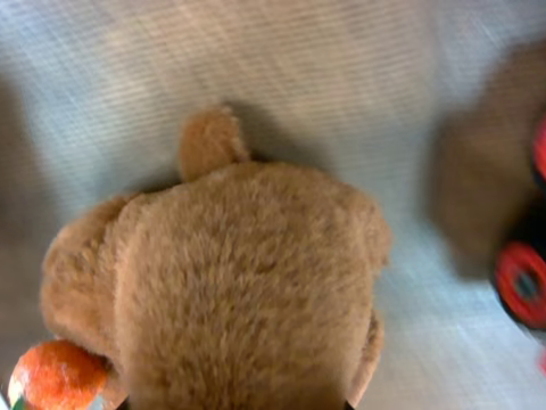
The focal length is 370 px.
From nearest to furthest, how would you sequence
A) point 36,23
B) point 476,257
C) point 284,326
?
1. point 284,326
2. point 36,23
3. point 476,257

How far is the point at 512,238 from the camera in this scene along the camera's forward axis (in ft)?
0.410

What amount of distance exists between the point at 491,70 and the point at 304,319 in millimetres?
91

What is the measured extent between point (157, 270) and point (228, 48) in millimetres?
65

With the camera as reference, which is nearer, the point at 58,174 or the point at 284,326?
the point at 284,326

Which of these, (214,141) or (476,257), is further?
(476,257)

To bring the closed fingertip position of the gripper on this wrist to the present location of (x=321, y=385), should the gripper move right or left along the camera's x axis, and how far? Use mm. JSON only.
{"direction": "right", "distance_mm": 19}

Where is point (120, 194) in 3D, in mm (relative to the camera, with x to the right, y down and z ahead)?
(-50, -4, 117)

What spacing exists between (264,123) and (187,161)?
2.6 cm

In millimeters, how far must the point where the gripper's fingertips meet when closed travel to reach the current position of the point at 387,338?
81

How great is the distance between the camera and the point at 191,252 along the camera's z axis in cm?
7.5

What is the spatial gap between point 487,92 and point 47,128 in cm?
13.2

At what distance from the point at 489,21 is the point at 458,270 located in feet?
0.268

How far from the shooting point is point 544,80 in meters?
0.114

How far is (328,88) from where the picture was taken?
0.109 metres

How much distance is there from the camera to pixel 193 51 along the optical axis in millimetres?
102

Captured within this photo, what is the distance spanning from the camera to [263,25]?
101 millimetres

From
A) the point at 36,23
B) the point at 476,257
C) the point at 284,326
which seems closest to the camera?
the point at 284,326

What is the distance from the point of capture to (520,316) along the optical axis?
0.395 feet

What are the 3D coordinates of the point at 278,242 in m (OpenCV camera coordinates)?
(0.001, 0.008, 0.078)

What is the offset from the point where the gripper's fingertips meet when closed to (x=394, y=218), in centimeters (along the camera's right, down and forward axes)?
(5.0, -3.0, 3.5)

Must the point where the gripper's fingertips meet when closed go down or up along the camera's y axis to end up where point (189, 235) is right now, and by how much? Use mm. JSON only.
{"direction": "up", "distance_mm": 28}

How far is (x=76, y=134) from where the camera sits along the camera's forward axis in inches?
4.25

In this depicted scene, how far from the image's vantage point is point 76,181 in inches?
4.50

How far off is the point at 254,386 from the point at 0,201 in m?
0.105

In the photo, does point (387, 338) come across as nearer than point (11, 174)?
No

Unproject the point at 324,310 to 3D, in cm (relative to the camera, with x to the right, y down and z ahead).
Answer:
(1.0, 2.2, 7.7)
